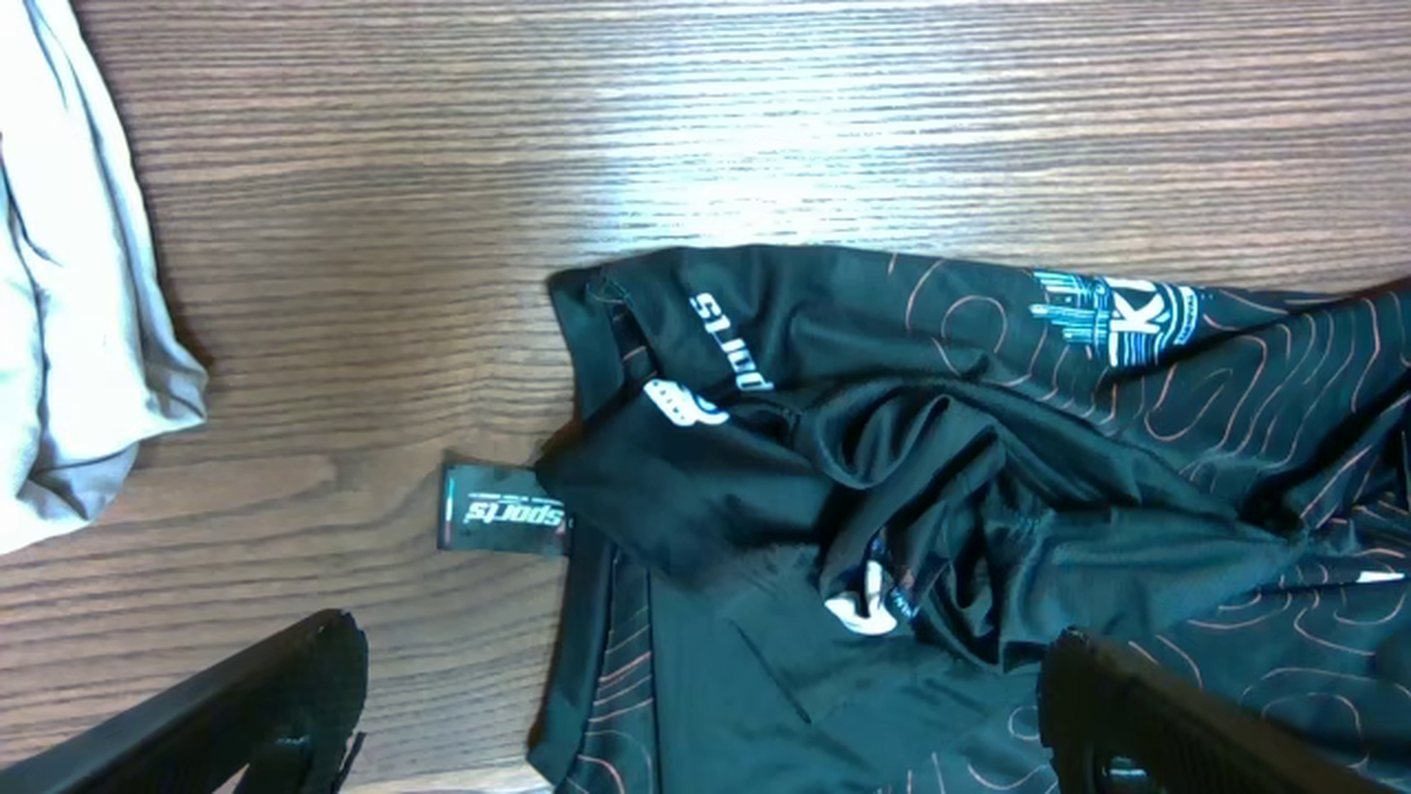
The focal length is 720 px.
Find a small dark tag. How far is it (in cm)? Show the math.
Location: (501, 517)
Opposite edges: (441, 505), (566, 513)
Span in the image = √((566 - 441)² + (513 - 505)²) = 125 px
Real span ≈ 4.2 cm
Depth = focal length × real span / span in the image = 720 × 4.2 / 125 = 24.2 cm
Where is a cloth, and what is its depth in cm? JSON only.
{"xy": [100, 373], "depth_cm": 18.9}
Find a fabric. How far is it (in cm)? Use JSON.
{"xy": [1094, 451], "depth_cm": 25.8}
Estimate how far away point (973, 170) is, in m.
0.249
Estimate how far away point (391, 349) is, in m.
0.231
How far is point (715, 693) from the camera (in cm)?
26.5
